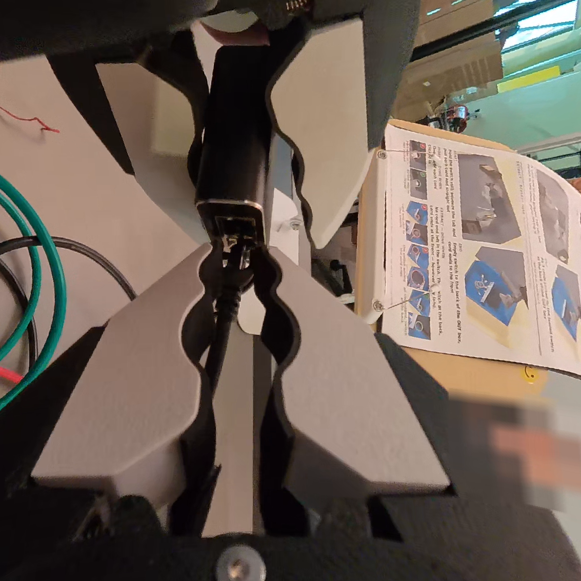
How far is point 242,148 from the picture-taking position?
12.7cm

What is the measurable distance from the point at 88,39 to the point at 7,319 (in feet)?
1.017

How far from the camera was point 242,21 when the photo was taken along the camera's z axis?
13.0 cm

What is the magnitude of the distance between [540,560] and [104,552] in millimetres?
57

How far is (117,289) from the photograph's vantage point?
1.197 ft

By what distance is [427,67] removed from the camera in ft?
11.764

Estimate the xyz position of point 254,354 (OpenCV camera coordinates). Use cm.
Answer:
(-5.4, 8.8, 55.9)

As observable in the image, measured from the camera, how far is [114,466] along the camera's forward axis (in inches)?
2.43

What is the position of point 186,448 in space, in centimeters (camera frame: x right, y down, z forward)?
(-1.8, 2.7, 6.8)

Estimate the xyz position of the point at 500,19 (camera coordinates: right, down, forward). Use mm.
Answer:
(753, -1000, 1640)

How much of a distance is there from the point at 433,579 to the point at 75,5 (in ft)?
0.229

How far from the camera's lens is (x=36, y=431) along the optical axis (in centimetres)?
6.5

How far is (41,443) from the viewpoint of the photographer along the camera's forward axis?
0.064 m

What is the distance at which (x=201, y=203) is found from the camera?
4.85 inches

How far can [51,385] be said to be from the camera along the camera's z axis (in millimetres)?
73
